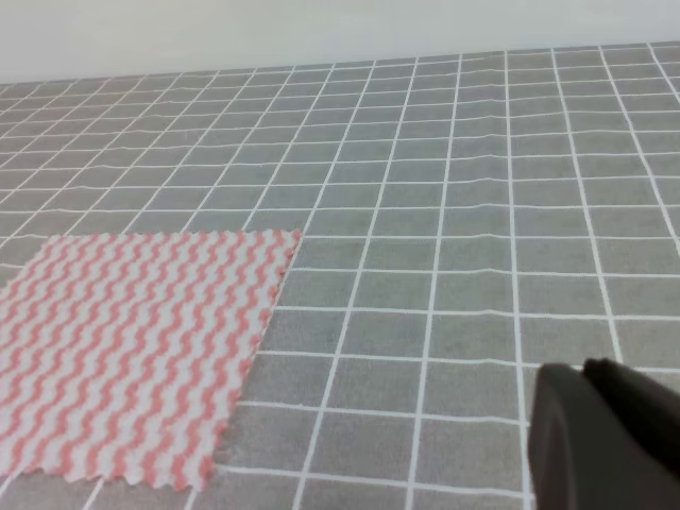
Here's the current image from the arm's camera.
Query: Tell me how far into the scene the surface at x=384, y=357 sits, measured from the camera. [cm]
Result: 33.0 cm.
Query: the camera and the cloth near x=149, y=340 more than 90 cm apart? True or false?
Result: False.
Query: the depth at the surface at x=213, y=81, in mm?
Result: 695 mm.
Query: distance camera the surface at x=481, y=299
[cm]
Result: 35.7 cm.
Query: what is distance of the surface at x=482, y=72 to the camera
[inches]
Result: 24.2 in.
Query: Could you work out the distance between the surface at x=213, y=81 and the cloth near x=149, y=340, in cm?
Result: 41.1 cm.
